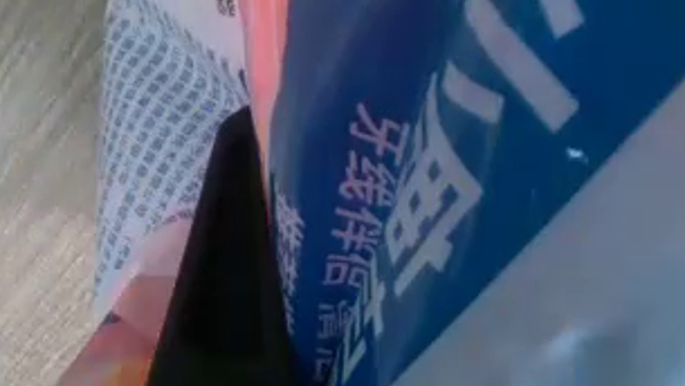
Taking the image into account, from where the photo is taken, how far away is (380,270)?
0.066m

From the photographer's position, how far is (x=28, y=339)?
0.647ft

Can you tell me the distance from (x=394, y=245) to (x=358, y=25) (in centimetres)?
2.0

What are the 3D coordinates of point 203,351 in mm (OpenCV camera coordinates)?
(-14, 16, 75)

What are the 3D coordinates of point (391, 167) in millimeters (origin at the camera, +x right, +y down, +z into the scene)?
(4, -2, 67)

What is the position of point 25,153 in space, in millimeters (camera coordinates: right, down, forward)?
(-81, -10, 179)

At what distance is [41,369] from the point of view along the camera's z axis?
0.658 ft

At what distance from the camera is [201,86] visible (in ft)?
0.396

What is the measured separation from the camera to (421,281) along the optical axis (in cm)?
6.2

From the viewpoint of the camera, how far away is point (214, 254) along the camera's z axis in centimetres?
8.2

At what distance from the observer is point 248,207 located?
87mm

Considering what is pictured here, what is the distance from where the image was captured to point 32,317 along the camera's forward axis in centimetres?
19.5

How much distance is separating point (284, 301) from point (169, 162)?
0.186ft

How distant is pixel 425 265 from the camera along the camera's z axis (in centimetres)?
6.2

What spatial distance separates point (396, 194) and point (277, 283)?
21mm
